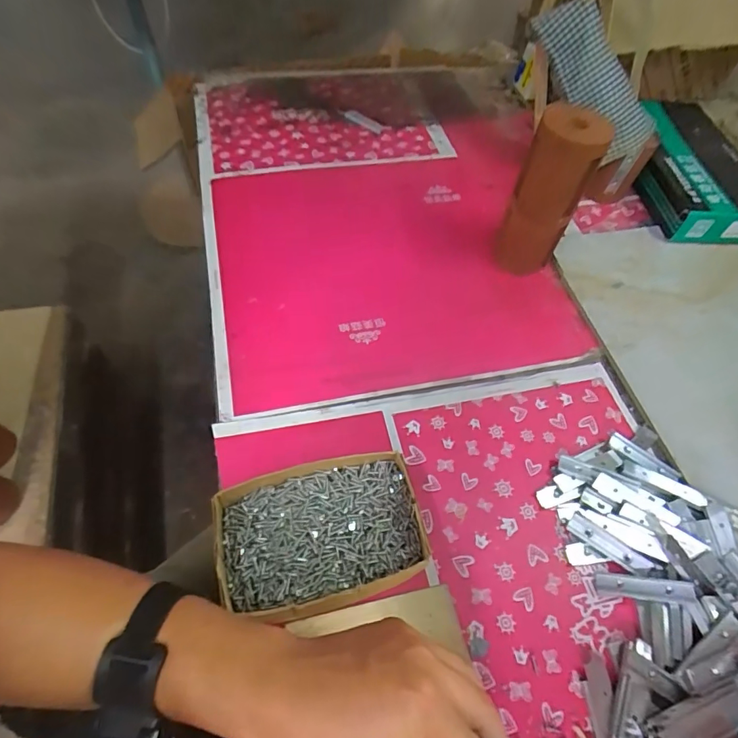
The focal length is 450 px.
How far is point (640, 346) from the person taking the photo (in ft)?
1.847

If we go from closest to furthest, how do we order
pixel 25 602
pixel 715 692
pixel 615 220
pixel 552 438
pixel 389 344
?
1. pixel 25 602
2. pixel 715 692
3. pixel 552 438
4. pixel 389 344
5. pixel 615 220

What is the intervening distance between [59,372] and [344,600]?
755 millimetres

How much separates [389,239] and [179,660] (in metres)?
0.539

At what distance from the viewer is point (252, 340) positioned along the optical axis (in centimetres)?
55.0

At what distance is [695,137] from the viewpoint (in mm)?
711

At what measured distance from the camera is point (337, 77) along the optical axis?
814 mm

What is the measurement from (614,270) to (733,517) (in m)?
0.333

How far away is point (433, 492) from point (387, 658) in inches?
8.27

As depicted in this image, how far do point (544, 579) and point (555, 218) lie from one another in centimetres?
40.4

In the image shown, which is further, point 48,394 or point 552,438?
point 48,394

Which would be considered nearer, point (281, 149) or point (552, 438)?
point (552, 438)

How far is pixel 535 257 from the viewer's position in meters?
0.608

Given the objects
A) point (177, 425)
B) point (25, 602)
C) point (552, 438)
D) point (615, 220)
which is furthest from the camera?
point (177, 425)

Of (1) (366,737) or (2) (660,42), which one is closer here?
(1) (366,737)

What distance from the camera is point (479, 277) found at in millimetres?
628

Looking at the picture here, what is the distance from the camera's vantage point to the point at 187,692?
0.257m

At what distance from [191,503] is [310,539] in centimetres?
80.1

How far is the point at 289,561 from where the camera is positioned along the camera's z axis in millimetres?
382

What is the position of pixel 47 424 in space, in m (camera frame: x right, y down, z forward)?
(-0.528, 0.091, 0.746)

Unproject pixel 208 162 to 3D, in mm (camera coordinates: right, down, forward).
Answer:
(-252, -326, 716)

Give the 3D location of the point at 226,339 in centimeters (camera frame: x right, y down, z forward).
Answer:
(-17.4, -3.6, 55.6)

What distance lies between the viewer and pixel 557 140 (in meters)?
0.463
